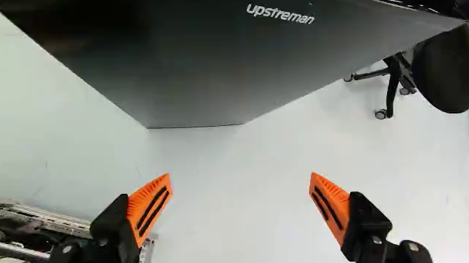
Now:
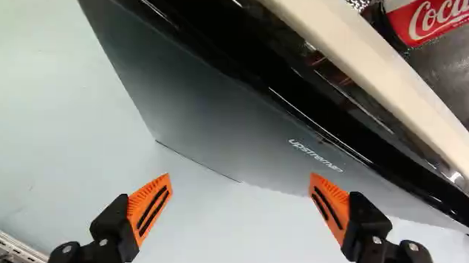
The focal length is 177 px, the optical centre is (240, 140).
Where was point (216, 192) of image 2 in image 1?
[221, 138]
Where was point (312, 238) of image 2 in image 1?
[321, 163]
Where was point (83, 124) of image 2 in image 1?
[74, 97]
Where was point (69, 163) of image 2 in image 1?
[74, 137]
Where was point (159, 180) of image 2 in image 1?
on the gripper
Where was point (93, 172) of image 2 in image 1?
[99, 140]
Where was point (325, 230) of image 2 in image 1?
[333, 154]
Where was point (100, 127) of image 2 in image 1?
[90, 97]
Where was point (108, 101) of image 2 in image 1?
hidden
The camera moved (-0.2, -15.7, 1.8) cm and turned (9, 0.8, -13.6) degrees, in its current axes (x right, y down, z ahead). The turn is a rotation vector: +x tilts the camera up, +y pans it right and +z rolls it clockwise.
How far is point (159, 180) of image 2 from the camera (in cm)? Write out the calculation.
Match in image 1: it moves with the camera, so can't triangulate
Estimated depth ≈ 16.0 cm
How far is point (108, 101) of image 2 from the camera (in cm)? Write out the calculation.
Match in image 1: hidden, so can't triangulate
Estimated depth ≈ 76.2 cm
